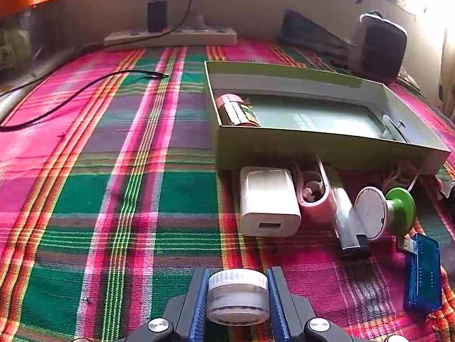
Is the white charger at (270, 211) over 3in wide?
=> no
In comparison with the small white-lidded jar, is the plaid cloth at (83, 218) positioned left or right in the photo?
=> left
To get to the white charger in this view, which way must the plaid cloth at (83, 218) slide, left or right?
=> right
